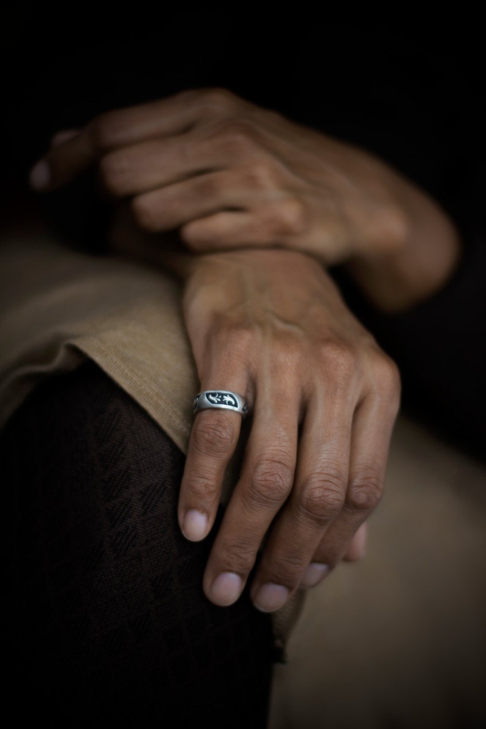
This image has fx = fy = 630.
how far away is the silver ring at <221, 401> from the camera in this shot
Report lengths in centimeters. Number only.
26.0
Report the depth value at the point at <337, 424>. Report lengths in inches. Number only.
10.6
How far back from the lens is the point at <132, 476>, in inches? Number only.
10.4
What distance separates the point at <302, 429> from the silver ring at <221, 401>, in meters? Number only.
0.039
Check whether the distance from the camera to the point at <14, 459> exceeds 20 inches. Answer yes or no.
no
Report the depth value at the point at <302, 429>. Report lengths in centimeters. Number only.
27.2
